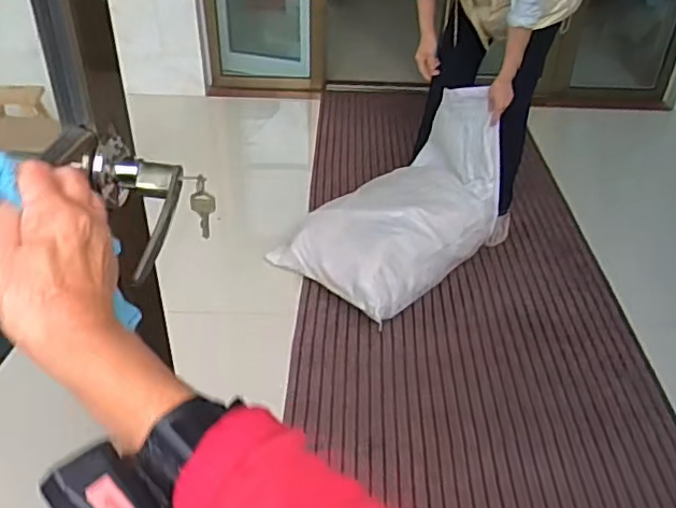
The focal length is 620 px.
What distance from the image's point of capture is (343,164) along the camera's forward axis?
2661 mm

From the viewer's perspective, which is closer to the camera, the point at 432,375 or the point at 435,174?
the point at 432,375

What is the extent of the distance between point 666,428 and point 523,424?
14.08 inches

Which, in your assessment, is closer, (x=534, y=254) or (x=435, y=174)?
(x=435, y=174)

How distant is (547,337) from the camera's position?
1.857m

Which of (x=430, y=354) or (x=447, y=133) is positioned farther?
(x=447, y=133)

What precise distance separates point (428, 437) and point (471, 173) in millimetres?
881

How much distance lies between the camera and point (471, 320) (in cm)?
190.2

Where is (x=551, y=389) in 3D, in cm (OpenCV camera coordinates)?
(58.5, 36.9, 169.8)

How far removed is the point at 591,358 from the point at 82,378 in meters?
1.714

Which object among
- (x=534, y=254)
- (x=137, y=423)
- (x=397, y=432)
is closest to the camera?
(x=137, y=423)

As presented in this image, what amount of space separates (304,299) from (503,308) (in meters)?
0.627

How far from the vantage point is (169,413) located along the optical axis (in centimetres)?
31.9

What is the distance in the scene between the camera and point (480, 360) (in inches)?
70.35

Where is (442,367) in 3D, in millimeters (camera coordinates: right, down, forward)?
(295, 321, 1759)

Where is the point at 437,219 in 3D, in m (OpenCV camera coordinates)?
(0.307, -0.107, 1.909)

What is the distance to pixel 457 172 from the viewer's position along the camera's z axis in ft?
6.780

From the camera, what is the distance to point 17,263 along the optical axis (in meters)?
0.344

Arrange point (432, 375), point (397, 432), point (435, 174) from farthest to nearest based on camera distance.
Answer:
point (435, 174) > point (432, 375) > point (397, 432)

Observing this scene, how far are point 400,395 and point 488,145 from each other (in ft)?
2.708

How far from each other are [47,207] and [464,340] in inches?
63.01

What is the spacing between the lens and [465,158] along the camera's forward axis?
2020mm

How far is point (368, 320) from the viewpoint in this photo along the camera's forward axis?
1837 millimetres
